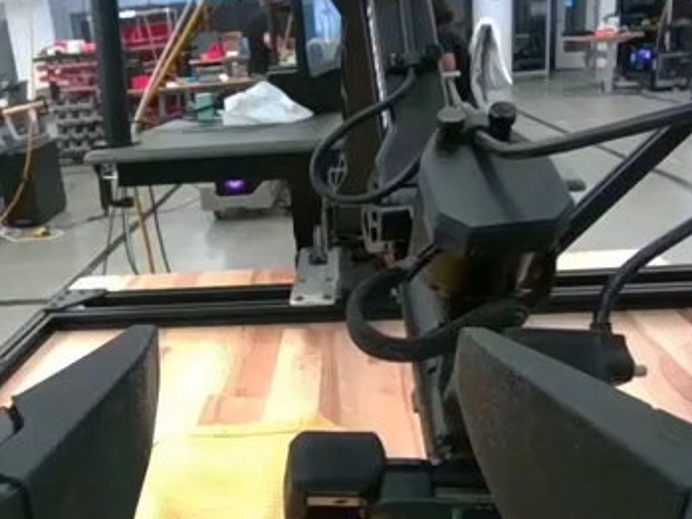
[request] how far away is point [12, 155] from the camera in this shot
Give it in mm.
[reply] roughly 4197 mm
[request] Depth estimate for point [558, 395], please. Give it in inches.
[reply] roughly 3.3 in
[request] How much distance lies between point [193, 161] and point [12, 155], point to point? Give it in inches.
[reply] roughly 152.1 in
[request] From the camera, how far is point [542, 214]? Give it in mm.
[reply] roughly 279 mm
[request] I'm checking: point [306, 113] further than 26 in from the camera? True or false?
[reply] true
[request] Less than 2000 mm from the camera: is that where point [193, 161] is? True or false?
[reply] true
